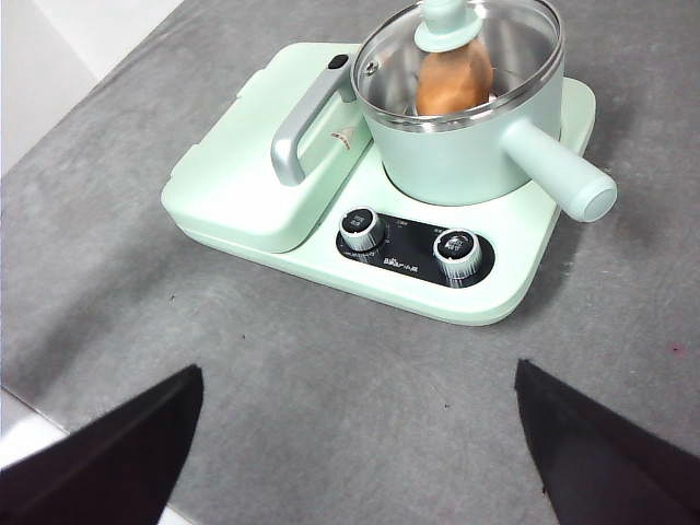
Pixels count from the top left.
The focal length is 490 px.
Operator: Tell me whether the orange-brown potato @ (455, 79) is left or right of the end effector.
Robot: That's right.
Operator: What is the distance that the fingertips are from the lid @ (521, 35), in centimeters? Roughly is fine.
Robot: Approximately 35 cm.
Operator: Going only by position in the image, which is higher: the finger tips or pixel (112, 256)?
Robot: Pixel (112, 256) is higher in the image.
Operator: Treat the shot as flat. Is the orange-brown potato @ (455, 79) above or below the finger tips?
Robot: In the shot, the orange-brown potato @ (455, 79) is above the finger tips.
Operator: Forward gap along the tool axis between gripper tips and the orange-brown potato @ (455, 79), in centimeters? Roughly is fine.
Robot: About 28 cm.
